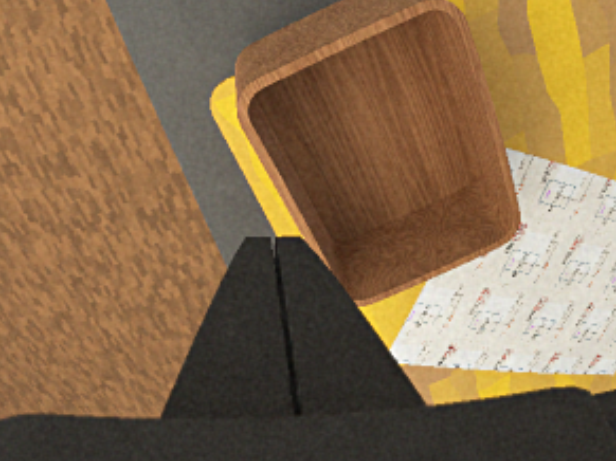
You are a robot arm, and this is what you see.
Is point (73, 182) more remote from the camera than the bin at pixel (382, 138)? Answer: yes
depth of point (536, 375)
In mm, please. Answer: 512 millimetres
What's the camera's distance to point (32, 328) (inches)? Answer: 56.7 inches
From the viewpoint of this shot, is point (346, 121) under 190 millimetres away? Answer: no
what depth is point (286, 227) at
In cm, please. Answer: 37.1 centimetres
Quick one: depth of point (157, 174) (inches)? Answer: 47.8 inches
